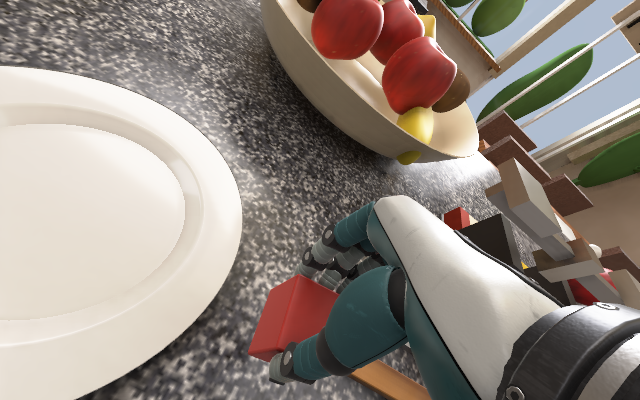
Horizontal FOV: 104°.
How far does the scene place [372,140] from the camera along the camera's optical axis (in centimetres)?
42.3

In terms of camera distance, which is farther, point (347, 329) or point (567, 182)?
point (567, 182)

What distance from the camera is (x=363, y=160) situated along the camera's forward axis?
523 millimetres

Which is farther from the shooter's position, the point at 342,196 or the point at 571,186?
the point at 571,186

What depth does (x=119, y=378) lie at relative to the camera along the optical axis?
19.2 centimetres

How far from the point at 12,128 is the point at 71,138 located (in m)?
0.038

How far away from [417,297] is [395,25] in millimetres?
629

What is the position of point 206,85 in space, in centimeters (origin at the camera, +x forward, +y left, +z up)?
(38.3, 17.4, 17.6)

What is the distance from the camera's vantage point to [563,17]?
248.0cm

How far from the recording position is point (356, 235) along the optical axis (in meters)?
0.154

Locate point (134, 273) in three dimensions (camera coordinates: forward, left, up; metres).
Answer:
(0.223, 0.166, -0.066)

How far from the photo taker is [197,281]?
0.778ft

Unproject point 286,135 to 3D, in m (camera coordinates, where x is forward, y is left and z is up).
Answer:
(0.429, 0.058, 0.111)

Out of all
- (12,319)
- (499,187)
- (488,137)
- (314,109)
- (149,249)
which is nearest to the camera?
(12,319)

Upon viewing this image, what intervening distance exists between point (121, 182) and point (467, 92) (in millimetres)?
662

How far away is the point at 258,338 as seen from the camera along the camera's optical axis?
0.177 m

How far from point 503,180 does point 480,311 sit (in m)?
0.252

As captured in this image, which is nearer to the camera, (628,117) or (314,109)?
(314,109)

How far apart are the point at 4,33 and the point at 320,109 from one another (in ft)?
1.216

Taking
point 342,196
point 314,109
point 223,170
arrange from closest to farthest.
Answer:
point 223,170
point 342,196
point 314,109

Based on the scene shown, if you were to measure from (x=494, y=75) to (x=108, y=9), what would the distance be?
373.4 cm

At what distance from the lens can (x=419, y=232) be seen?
100 mm

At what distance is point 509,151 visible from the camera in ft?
5.481
